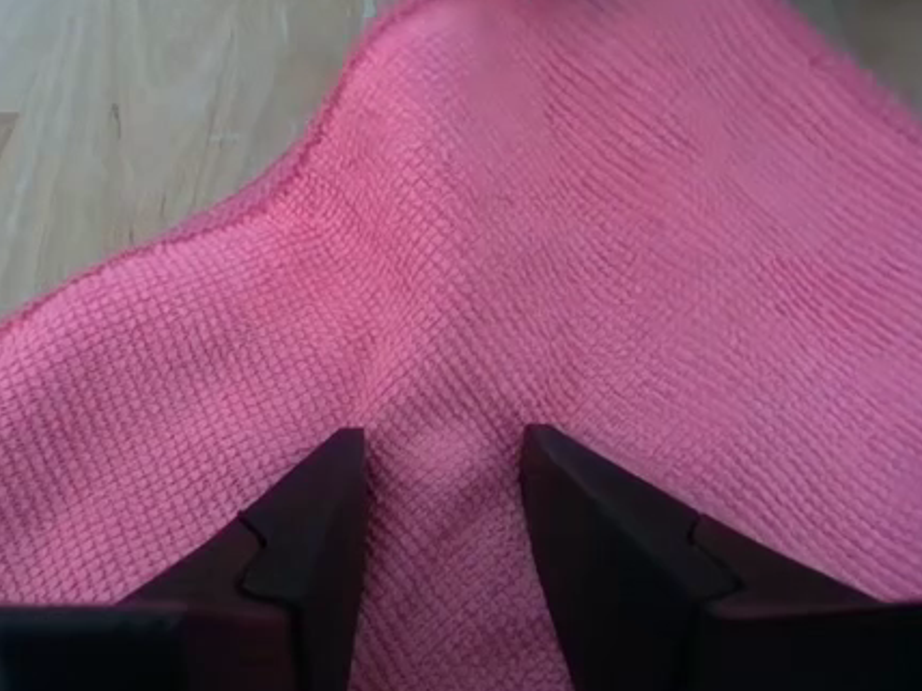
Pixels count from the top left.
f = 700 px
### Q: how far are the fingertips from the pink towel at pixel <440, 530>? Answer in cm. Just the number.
1.2

